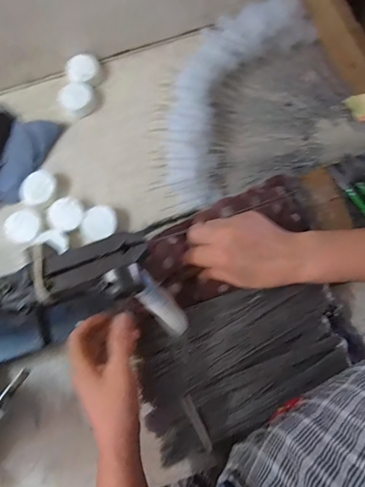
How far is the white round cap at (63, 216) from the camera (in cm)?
49.4
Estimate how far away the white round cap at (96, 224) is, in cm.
48.8
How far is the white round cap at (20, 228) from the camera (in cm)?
48.7
